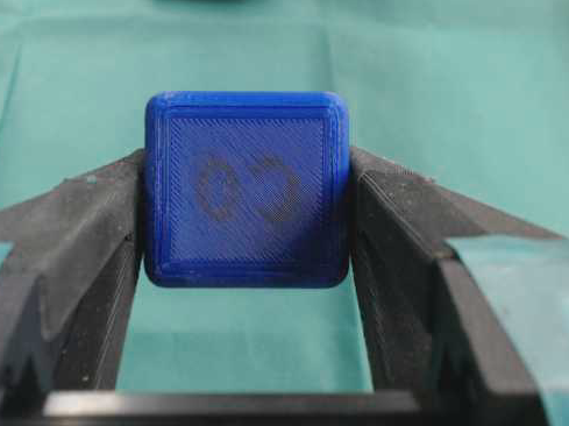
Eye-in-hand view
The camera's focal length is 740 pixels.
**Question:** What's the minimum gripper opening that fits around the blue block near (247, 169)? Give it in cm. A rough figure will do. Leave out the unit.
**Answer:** 4

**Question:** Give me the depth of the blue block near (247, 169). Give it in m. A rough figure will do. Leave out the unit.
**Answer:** 0.15

